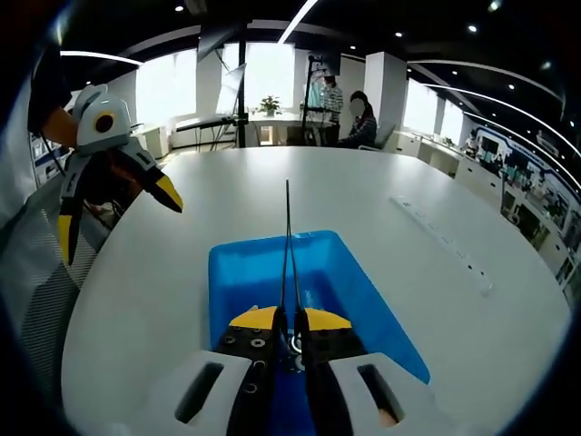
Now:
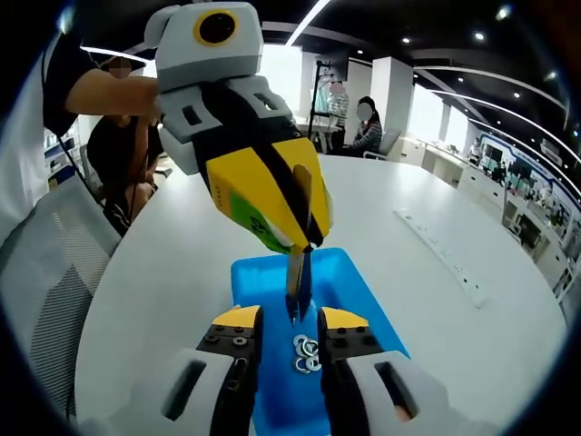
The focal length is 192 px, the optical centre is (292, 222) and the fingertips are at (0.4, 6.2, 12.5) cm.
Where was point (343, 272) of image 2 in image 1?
[336, 257]
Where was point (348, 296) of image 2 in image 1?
[343, 283]
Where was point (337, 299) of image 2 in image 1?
[331, 287]
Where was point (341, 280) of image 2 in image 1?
[335, 265]
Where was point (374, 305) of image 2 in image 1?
[372, 292]
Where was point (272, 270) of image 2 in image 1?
[256, 254]
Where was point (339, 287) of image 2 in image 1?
[333, 273]
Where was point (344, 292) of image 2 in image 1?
[339, 279]
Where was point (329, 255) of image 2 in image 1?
[320, 238]
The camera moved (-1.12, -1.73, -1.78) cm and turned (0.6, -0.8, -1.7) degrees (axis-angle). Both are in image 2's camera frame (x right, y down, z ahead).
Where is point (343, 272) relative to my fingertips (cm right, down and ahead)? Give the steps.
Match in image 1: (336, 257)
Lens distortion: too large to triangulate
Estimated depth ≈ 19.8 cm
Right of the camera ≈ 5.6 cm
Down from the camera ≈ 5.5 cm
Offset = (right, down, depth) − fingertips = (5.6, 5.5, 19.8) − (0.4, 6.2, 12.5) = (5.2, -0.7, 7.3) cm
If I closed now, would that point be between the fingertips? no
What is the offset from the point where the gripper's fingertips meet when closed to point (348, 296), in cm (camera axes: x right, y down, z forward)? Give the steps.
Match in image 1: (343, 283)
Lens distortion: small
Corrected for the turn = (343, 283) rotated by (-0.6, 0.8, 1.7) degrees = (344, 287)
Parallax in y = 287 − 296 = -9 px, too small to triangulate
Estimated depth ≈ 18.7 cm
Right of the camera ≈ 5.9 cm
Down from the camera ≈ 7.9 cm
Offset = (right, down, depth) − fingertips = (5.9, 7.9, 18.7) − (0.4, 6.2, 12.5) = (5.5, 1.7, 6.2) cm
If I closed now, would that point be between the fingertips? no
